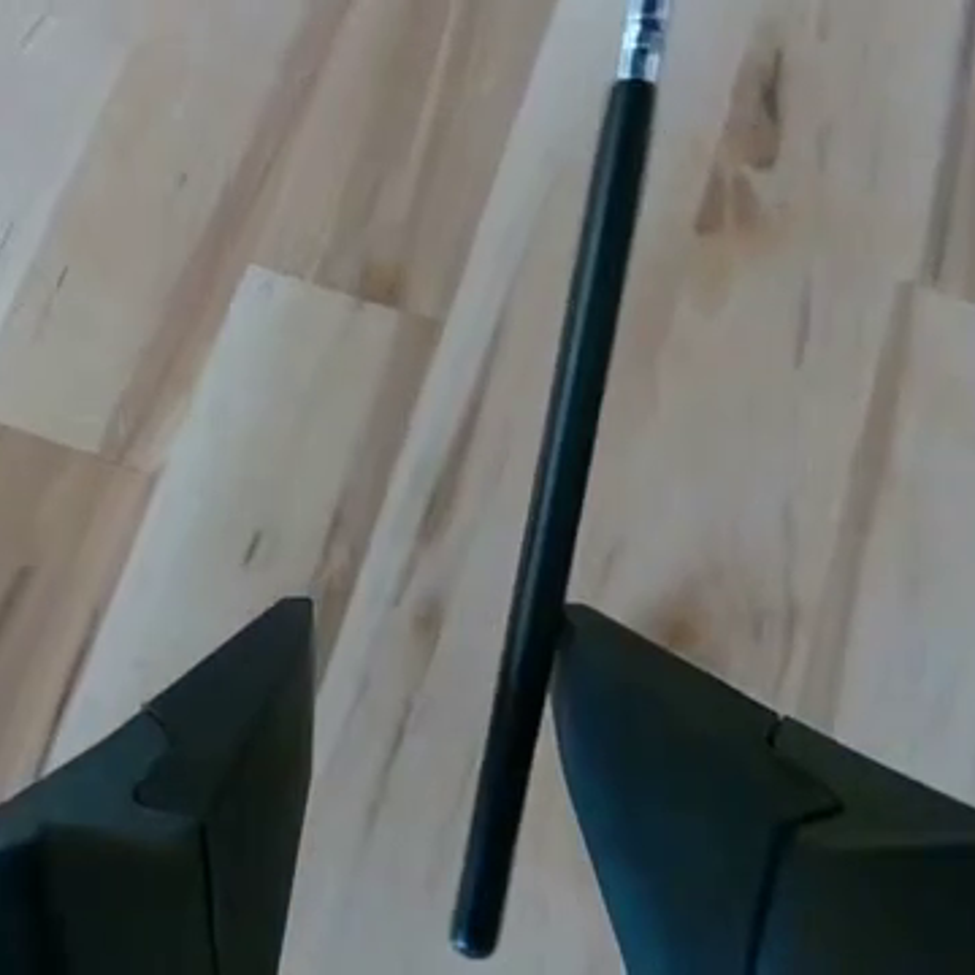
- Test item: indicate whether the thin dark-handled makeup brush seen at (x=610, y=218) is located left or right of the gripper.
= right
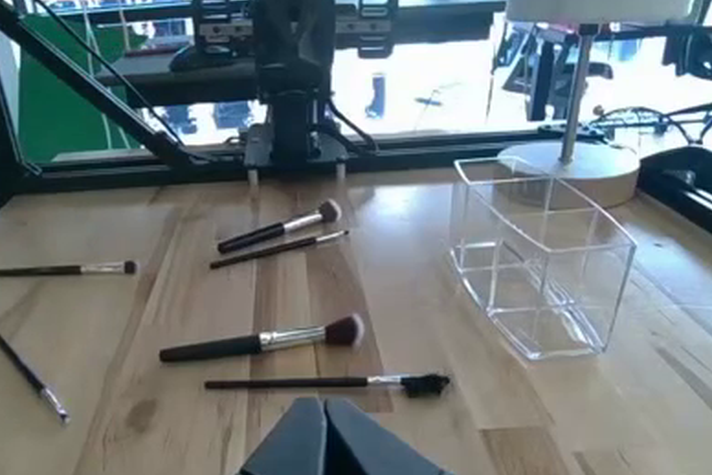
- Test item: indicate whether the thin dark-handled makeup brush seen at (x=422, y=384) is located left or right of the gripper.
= right
